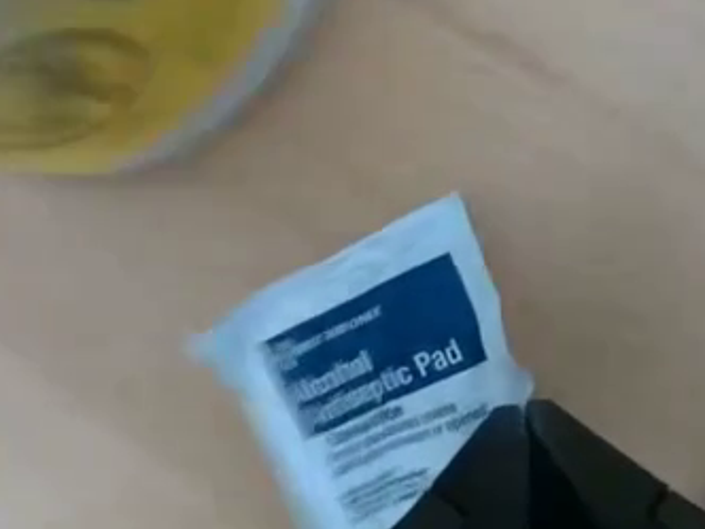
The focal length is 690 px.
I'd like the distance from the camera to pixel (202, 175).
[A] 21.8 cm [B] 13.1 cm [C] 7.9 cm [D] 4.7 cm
[B]
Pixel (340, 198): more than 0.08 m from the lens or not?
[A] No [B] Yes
[B]
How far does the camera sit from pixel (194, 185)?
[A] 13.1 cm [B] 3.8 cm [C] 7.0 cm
[A]
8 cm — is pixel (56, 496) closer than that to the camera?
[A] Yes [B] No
[B]
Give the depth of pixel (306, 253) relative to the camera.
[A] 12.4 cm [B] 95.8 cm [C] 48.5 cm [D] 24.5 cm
[A]
